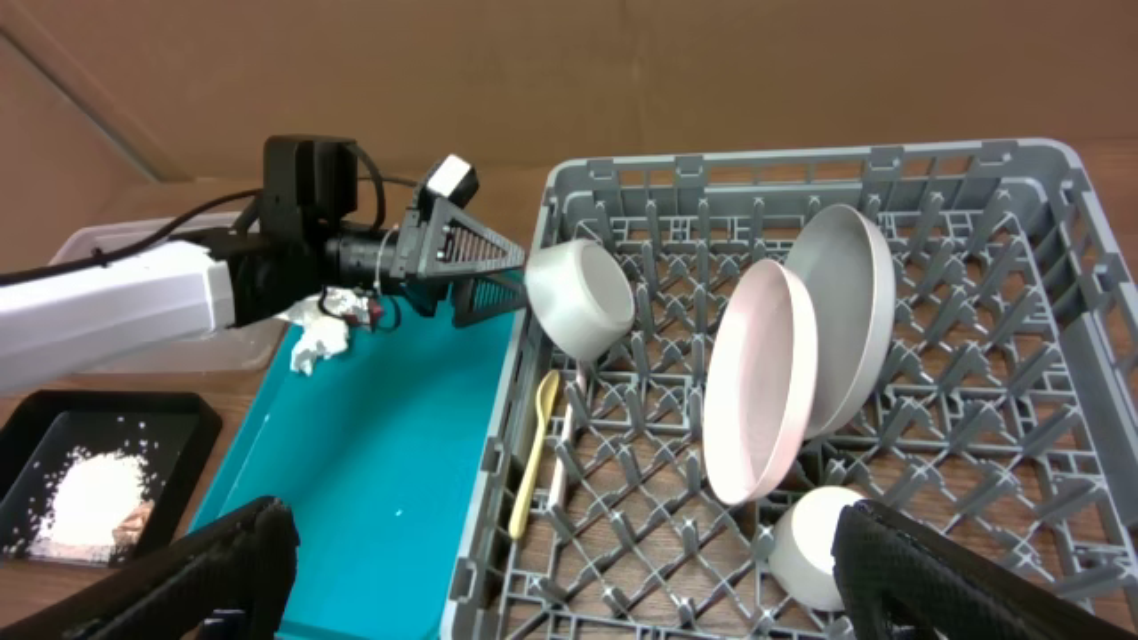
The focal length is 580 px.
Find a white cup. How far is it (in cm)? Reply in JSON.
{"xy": [578, 290], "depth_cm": 50.1}
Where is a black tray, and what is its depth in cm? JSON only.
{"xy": [61, 420], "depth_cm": 71.2}
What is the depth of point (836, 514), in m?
0.371
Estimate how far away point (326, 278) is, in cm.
44.9
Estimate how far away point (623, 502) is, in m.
0.513
